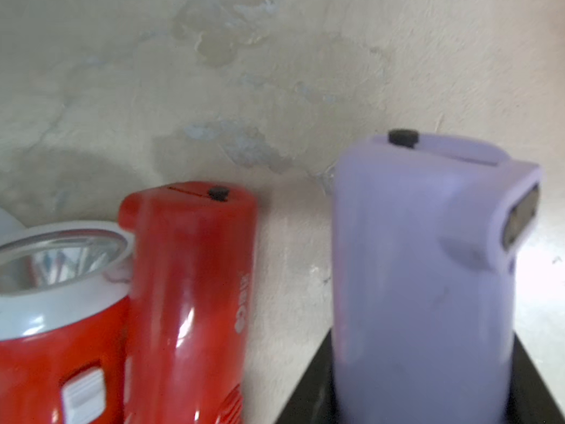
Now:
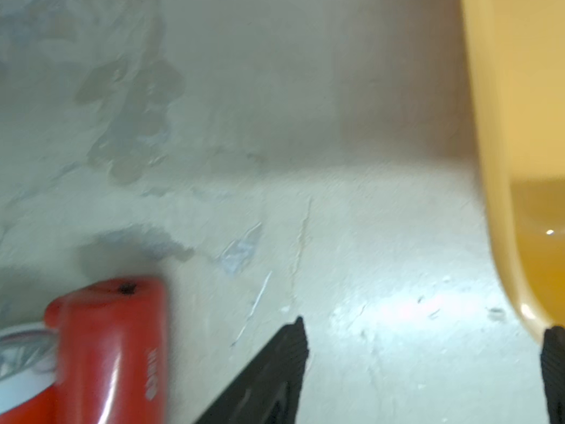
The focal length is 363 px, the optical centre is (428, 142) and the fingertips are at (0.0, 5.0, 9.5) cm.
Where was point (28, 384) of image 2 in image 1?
[97, 293]
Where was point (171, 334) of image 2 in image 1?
[257, 258]
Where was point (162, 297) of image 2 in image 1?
[256, 212]
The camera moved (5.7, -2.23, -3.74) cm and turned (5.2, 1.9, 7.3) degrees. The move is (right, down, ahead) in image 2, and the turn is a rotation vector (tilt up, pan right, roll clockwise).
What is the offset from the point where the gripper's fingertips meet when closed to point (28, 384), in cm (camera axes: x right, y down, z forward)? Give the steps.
Same point in image 1: (97, 293)
Lens distortion: small
With the camera's turn undone = (97, 293) rotated by (-5.2, -1.9, -7.3) degrees = (83, 385)
Disparity in x = 83 - 28 = 55 px
Pixels from centre = 83 - 428 = -345 px
Depth = (focal length * move right - pixels from centre * move ahead) / disparity = (363 * 5.7 - (-345) * (-3.74)) / 55 = (2069.1 - 1290.3) / 55 = 778.8 / 55 = 14.2 cm
Right of the camera ~ -15.7 cm
Down from the camera ~ 8.9 cm
From the fingertips = (right, down, depth) - fingertips = (-15.7, 8.9, 14.2) - (0.0, 5.0, 9.5) = (-15.7, 3.9, 4.7) cm
Between the fingers? no
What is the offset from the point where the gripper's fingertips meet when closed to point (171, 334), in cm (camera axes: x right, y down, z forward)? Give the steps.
Same point in image 1: (257, 258)
Lens distortion: small
With the camera's turn undone = (257, 258) rotated by (-5.2, -1.9, -7.3) degrees = (255, 321)
Disparity in x = 255 - 171 = 84 px
Pixels from centre = 255 - 428 = -173 px
Depth = (focal length * move right - pixels from centre * move ahead) / disparity = (363 * 5.7 - (-173) * (-3.74)) / 84 = (2069.1 - 647.02) / 84 = 1422.08 / 84 = 16.9 cm
Right of the camera ~ -12.0 cm
Down from the camera ~ 8.4 cm
From the fingertips = (right, down, depth) - fingertips = (-12.0, 8.4, 16.9) - (0.0, 5.0, 9.5) = (-12.0, 3.4, 7.4) cm
Between the fingers? no
